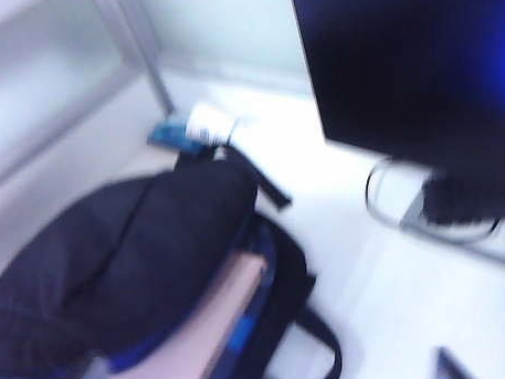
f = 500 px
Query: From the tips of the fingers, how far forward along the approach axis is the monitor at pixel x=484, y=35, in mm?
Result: Approximately 394 mm
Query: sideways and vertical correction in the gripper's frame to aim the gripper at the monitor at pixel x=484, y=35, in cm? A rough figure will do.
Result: Right 15 cm, down 6 cm
